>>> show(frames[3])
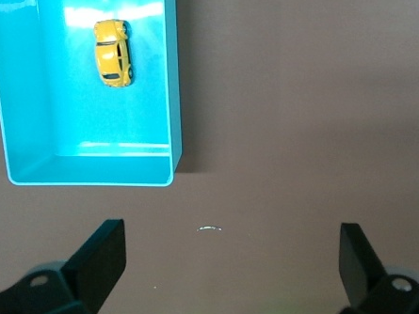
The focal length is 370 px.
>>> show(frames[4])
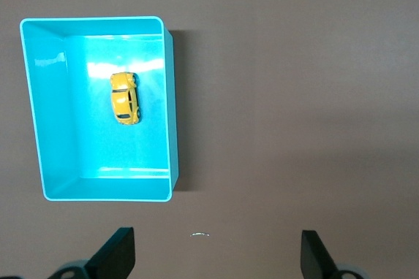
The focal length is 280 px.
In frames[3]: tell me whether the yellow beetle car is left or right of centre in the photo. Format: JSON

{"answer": "left"}

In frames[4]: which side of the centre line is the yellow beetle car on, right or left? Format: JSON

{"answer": "left"}

